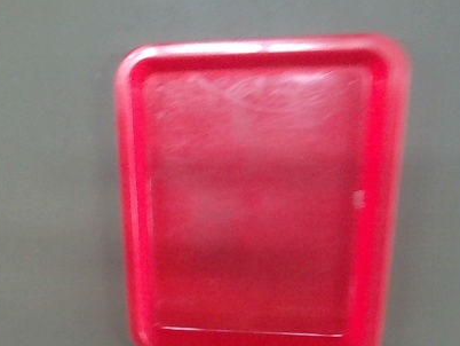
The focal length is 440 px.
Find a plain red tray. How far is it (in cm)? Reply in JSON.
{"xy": [261, 146], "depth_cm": 45.1}
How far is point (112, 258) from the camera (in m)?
0.511
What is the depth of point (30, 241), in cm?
52.2
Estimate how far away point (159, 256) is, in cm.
50.0
